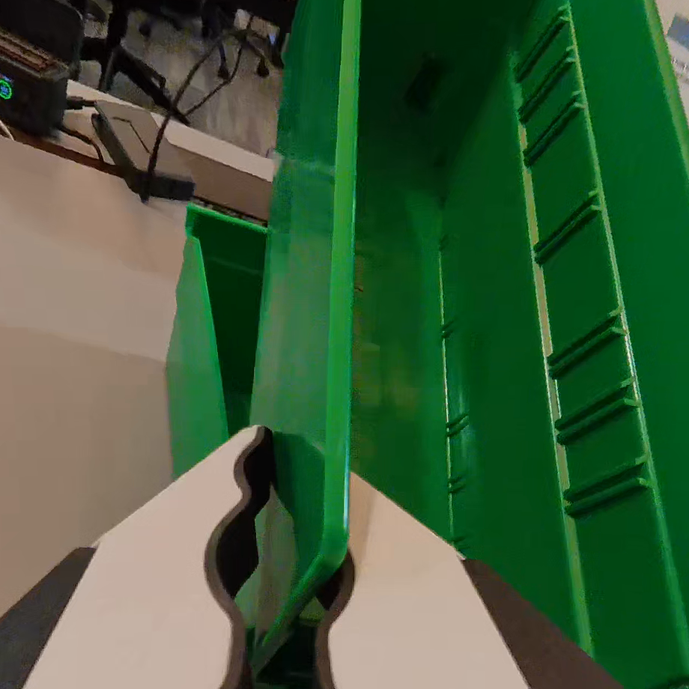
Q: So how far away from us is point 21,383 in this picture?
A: Roughly 0.335 meters.
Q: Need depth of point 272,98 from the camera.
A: Roughly 3.600 meters.
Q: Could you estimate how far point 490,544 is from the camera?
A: Roughly 0.191 meters.
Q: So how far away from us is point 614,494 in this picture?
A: Roughly 0.161 meters.
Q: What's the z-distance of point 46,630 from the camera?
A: Roughly 0.070 meters.
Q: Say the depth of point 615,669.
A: Roughly 0.141 meters.
